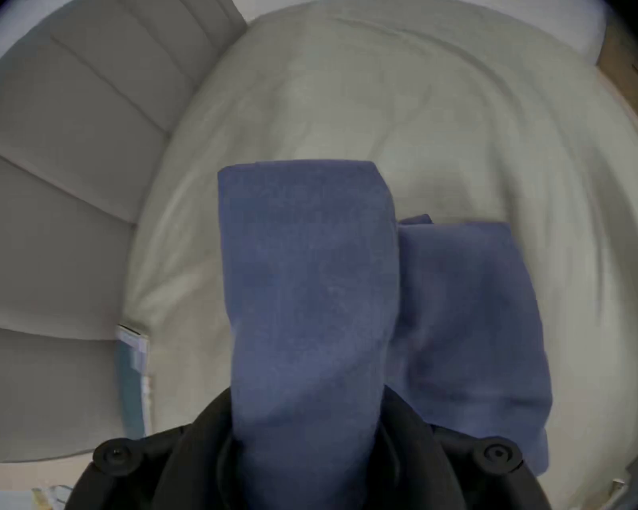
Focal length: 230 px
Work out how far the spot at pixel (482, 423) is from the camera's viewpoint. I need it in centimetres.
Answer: About 9.1 cm.
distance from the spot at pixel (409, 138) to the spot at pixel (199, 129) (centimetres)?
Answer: About 28.5 cm.
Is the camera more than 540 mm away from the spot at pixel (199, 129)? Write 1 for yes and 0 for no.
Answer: 0
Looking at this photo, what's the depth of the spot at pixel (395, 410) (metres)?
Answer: About 0.069 m.
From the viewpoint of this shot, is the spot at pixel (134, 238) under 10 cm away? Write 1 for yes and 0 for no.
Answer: 0
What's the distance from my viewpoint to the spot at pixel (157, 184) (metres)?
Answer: About 0.275 m.
